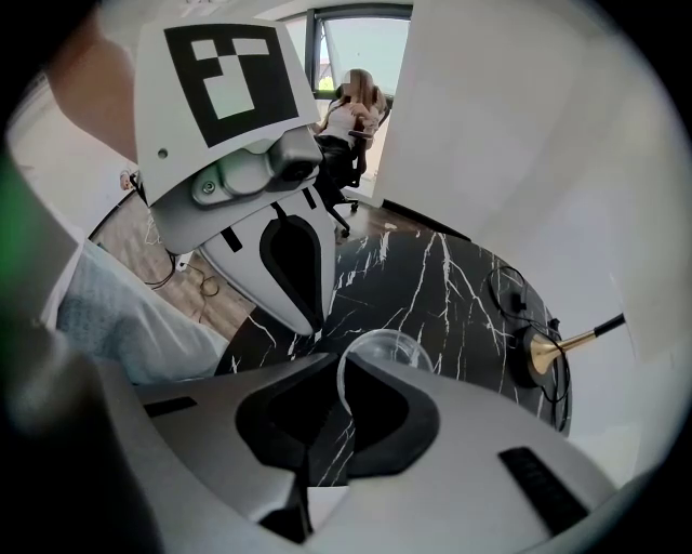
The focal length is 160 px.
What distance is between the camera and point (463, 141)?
83.0 centimetres

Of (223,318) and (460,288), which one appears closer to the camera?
(460,288)

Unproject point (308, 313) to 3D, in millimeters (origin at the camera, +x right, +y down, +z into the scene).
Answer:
(-29, 28, 119)

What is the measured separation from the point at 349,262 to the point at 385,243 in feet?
0.292

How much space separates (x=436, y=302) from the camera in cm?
26.0

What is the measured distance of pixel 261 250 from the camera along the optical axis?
0.089 meters

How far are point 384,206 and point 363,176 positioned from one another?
0.467 m

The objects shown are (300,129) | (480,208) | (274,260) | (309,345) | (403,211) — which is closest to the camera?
(300,129)

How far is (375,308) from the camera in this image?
0.245 metres

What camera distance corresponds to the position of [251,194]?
70 millimetres

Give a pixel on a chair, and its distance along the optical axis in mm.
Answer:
(356, 152), 1017 mm

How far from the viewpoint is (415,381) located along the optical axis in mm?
61

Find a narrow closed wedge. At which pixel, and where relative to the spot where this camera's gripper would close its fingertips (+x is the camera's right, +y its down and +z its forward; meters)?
[307, 319], offset (-0.022, -0.020, 0.012)

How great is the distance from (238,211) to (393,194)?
5.320ft

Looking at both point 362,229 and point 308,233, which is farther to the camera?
point 362,229

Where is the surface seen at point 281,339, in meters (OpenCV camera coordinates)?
(-0.091, 0.089, 0.210)

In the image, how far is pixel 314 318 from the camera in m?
0.123

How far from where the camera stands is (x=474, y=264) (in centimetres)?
31.9

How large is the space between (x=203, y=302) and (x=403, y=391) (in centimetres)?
132.5
